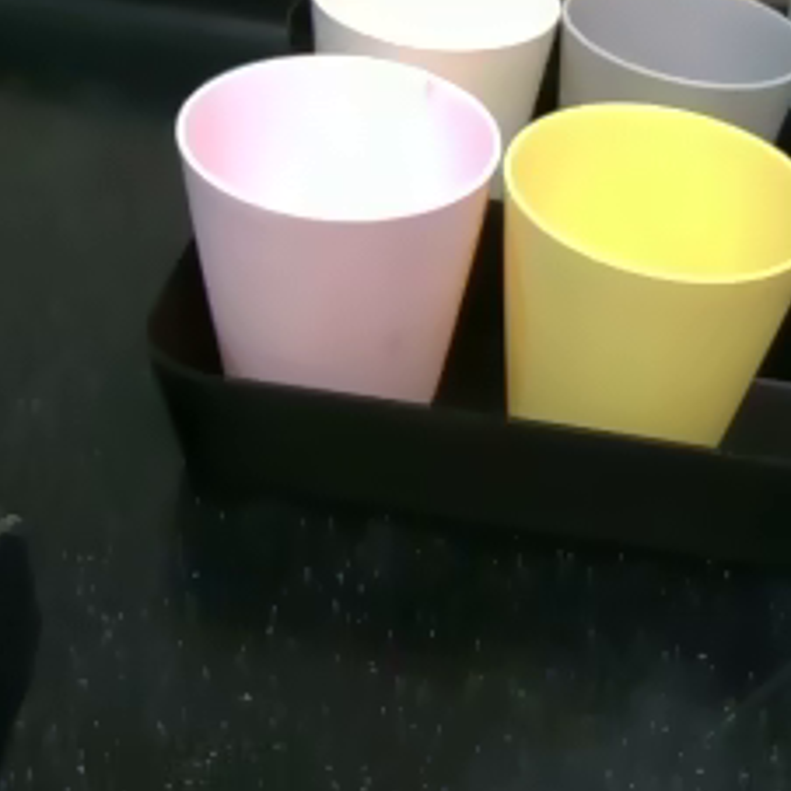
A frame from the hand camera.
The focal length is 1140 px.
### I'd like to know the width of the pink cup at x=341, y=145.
I'd estimate 2.5 inches.

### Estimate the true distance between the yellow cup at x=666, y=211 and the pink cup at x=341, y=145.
3.4 inches

